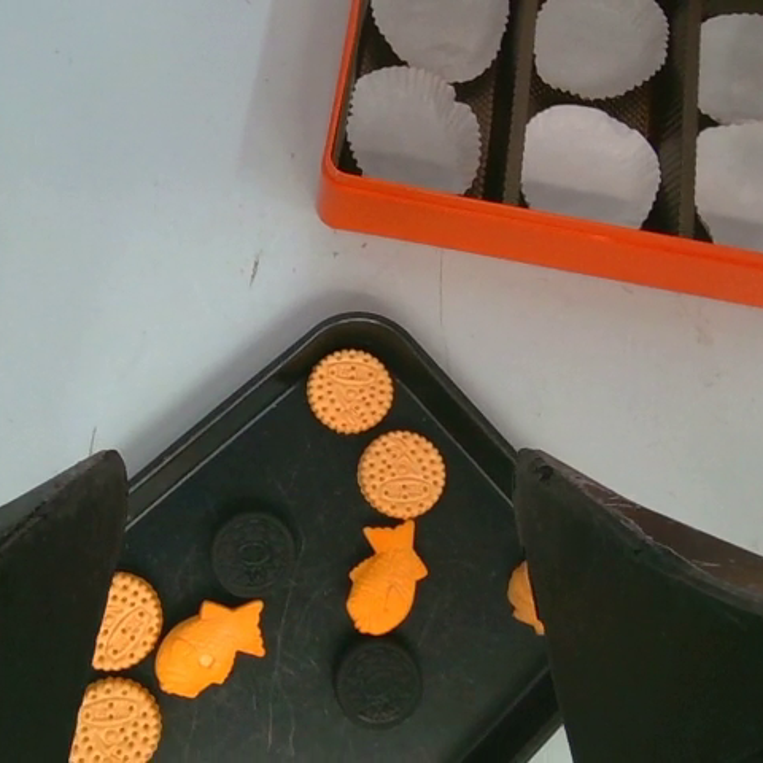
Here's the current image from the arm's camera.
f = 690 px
**Is the black tray located at 259,457 on the right-hand or left-hand side of the round orange cookie located at 399,460 in this picture?**
Left.

**In this photo, which way must the black tray located at 259,457 travel vertically to reach the orange box located at 380,207: up or down?**
Up.

**Based on this photo, does the end effector appear left of the orange box located at 380,207? Reply YES or NO.**
YES.

**To put the black tray located at 259,457 where the dark round cookie located at 375,679 is, should it go right or left in the photo?**
Right.

**For moving the orange box located at 380,207 to the dark round cookie located at 375,679, state the direction in the image: up or down.**
Down.

